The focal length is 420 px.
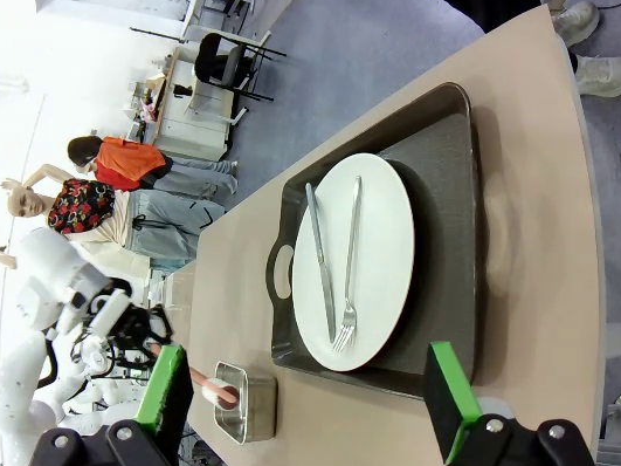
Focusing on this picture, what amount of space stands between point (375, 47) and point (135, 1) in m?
3.437

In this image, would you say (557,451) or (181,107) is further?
(181,107)

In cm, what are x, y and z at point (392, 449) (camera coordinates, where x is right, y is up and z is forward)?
(8.6, -22.6, 40.1)

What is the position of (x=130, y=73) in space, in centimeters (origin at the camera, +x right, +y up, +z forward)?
(-200.9, 178.7, 422.4)

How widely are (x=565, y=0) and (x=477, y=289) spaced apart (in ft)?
4.437

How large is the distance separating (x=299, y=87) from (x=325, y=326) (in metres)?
2.805

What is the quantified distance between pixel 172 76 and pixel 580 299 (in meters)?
4.223

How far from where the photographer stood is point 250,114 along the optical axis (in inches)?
160.60

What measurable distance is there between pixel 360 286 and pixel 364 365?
93 mm

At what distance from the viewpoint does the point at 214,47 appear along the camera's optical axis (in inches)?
129.51

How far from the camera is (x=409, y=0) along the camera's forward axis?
193.9cm

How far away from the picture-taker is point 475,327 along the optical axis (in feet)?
1.040

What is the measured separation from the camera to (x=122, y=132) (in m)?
4.591

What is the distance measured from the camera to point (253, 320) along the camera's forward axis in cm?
80.0

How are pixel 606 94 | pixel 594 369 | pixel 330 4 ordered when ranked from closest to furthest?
pixel 594 369, pixel 606 94, pixel 330 4

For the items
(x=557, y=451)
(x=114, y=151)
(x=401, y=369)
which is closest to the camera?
(x=557, y=451)

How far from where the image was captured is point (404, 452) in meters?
0.386

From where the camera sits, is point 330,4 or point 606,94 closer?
point 606,94

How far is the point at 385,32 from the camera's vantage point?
2.105 meters

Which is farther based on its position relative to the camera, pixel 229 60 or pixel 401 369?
pixel 229 60

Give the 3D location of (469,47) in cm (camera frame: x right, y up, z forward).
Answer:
(16.7, 19.7, 39.8)

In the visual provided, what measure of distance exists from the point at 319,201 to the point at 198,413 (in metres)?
0.786

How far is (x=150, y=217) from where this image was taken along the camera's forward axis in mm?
1838
